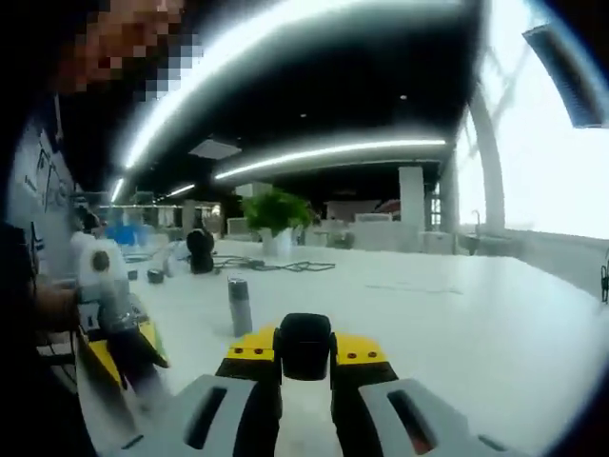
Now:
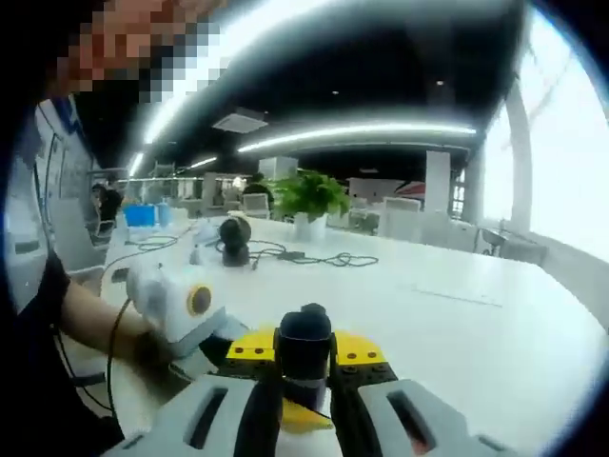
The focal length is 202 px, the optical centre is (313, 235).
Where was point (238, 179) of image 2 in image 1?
[217, 207]
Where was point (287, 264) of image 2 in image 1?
[250, 271]
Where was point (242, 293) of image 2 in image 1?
[200, 291]
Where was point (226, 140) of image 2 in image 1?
[203, 167]
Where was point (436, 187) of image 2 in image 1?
[411, 201]
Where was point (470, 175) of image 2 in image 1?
[444, 187]
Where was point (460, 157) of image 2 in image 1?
[433, 171]
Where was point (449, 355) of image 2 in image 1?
[390, 334]
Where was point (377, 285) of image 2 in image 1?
[328, 282]
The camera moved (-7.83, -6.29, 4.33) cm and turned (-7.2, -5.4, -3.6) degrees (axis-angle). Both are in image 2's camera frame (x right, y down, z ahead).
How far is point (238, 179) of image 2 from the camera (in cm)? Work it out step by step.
In image 1: (217, 207)
Lens distortion: too large to triangulate
Depth ≈ 493.1 cm
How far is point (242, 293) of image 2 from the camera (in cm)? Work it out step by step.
In image 1: (200, 291)
Lens distortion: too large to triangulate
Depth ≈ 40.0 cm
